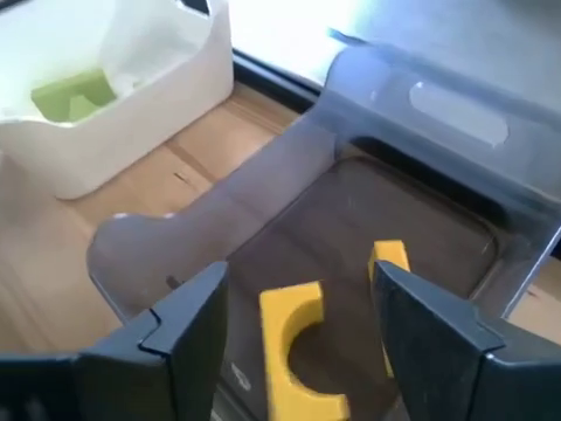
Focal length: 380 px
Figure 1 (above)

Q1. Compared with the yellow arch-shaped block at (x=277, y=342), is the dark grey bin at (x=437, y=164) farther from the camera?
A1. yes

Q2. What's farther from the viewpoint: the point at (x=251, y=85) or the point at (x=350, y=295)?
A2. point at (x=251, y=85)

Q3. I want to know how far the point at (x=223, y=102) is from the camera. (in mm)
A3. 335

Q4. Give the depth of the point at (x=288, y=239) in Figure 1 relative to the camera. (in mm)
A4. 244

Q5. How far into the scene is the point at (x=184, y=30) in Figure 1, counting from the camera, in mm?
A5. 365

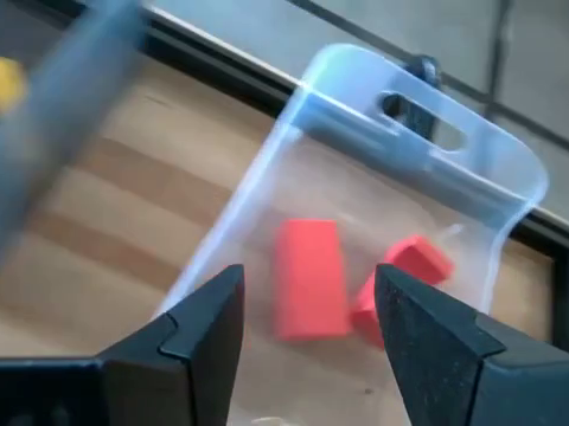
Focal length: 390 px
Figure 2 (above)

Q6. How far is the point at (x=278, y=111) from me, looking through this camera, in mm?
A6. 272

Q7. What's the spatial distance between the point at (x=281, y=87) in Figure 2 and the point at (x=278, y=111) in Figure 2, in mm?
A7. 16

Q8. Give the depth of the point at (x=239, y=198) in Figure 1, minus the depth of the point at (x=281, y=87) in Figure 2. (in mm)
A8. -51

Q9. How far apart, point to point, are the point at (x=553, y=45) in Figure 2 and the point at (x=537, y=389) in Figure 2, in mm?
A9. 3086

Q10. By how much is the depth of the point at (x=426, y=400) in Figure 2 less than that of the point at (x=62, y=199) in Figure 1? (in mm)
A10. 203

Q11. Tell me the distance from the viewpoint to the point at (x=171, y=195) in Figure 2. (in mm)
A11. 232

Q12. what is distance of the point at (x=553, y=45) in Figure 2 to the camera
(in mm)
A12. 2421

